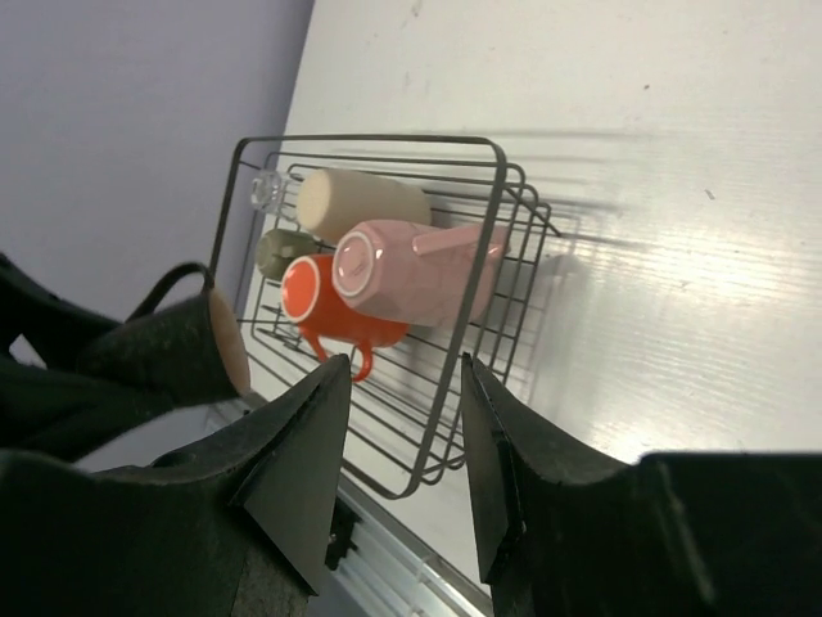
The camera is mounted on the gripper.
the dish rack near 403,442 camera depth - 498 millimeters
the orange mug near 312,305 camera depth - 412 millimeters
the pink mug near 401,270 camera depth - 352 millimeters
the pink mug near 401,270 horizontal offset from tool tip - 10 millimeters left
the orange mug near 312,305 L/R of the gripper - left
